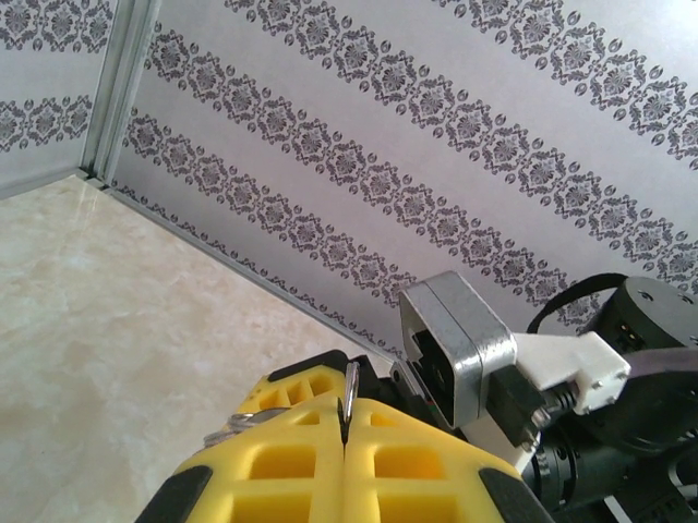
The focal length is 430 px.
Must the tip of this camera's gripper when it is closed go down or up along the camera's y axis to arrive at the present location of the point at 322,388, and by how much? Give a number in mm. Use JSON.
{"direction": "down", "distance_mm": 22}

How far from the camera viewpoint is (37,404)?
1.197ft

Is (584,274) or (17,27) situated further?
(584,274)

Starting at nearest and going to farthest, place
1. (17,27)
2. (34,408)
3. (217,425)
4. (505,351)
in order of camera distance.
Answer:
(505,351) → (34,408) → (217,425) → (17,27)

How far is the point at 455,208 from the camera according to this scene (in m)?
0.63

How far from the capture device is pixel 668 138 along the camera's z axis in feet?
1.76

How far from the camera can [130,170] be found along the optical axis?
28.05 inches

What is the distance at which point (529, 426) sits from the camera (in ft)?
0.42

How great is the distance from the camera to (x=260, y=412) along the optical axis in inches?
7.18

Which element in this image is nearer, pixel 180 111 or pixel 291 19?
pixel 291 19

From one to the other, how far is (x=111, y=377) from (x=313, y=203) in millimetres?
374

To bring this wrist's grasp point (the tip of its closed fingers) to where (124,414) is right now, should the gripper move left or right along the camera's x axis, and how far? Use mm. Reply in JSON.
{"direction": "left", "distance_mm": 203}

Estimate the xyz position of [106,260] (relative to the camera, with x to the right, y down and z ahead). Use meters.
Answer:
(-0.294, -0.005, 0.533)

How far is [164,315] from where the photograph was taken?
51.1cm

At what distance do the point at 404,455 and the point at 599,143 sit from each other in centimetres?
61.1

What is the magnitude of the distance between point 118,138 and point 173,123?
0.10 meters

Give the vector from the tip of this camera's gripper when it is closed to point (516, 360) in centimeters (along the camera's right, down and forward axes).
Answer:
(5.4, -0.4, 4.2)

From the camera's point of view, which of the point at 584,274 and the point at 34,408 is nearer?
the point at 34,408

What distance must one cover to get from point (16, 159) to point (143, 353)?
13.33 inches

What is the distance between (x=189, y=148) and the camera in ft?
2.22

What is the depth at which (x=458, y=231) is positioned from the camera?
642 millimetres

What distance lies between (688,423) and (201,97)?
2.166ft

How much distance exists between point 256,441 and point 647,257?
695 millimetres

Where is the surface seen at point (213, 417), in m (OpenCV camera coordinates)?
(-0.132, 0.157, 0.439)

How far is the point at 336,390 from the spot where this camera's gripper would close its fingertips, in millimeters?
96

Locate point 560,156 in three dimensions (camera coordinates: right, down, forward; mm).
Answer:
(292, -145, 569)

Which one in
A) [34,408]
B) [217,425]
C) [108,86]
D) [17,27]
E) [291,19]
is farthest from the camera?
[108,86]
